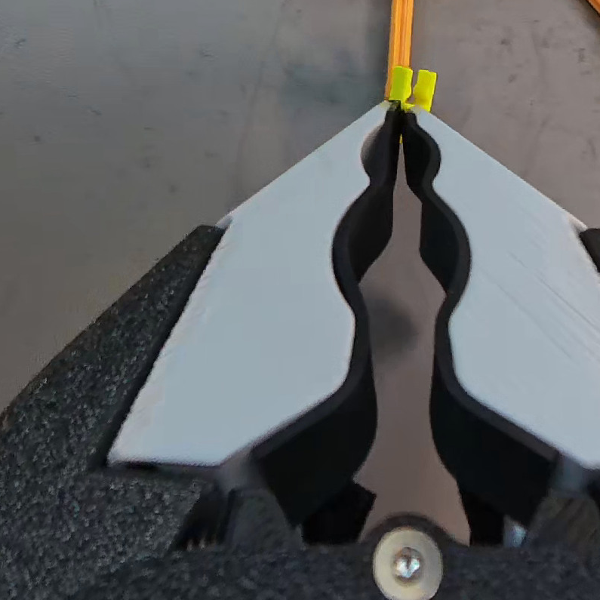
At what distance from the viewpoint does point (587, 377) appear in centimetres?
7.1

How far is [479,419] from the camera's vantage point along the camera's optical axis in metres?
0.070

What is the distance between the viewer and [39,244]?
15.7cm

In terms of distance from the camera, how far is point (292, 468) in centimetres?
7.3

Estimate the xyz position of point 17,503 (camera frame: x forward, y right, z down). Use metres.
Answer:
(0.071, -0.026, 0.018)

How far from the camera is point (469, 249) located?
9.0 centimetres

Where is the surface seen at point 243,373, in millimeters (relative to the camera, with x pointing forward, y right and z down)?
(79, -6, 8)

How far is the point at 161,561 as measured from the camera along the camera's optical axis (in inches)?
2.40

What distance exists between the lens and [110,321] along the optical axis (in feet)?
0.287

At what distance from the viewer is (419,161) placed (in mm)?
118
